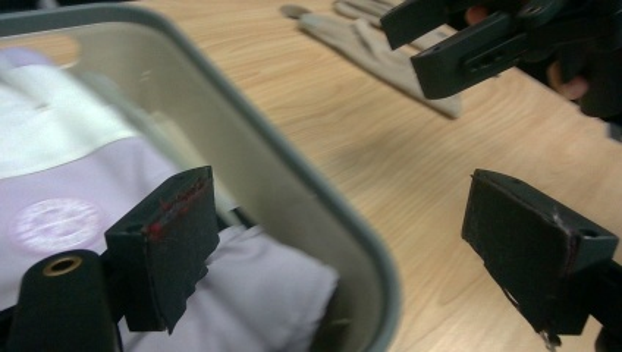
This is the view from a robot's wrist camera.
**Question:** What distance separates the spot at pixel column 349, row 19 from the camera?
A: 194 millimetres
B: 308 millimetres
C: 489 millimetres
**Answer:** C

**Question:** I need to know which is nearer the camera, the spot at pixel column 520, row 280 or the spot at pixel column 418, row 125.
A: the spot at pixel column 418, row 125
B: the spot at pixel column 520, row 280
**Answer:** B

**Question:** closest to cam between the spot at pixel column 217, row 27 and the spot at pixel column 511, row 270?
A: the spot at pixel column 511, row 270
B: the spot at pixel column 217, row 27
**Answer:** A

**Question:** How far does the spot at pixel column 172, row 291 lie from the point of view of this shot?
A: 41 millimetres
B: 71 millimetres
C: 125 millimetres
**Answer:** B

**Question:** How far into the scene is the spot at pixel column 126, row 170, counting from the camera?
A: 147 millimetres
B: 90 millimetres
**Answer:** A

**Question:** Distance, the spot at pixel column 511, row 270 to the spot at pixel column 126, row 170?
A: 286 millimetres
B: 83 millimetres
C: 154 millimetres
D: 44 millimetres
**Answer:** C

